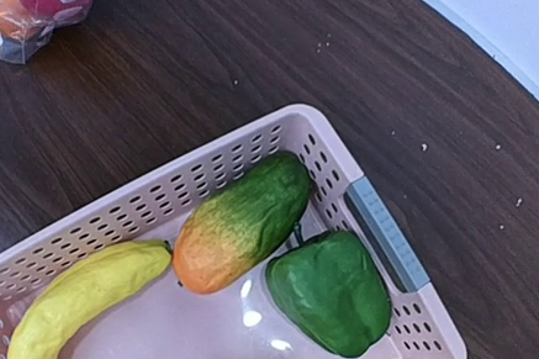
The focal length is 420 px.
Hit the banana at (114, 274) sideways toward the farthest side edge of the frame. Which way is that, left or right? right
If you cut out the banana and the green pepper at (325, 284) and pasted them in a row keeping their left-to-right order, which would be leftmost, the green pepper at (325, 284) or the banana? the banana
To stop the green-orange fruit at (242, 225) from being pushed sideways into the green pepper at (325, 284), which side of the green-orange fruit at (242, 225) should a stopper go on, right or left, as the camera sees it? right
